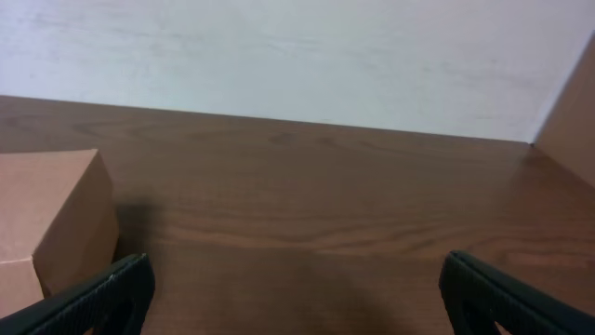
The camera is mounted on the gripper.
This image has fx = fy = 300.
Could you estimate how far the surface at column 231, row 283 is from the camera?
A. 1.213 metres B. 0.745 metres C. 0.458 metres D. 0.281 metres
D. 0.281 metres
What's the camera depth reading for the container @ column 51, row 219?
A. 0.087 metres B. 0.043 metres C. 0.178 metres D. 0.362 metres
C. 0.178 metres
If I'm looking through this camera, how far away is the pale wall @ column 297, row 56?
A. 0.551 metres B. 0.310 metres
A. 0.551 metres
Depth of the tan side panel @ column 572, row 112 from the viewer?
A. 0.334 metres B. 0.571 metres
B. 0.571 metres
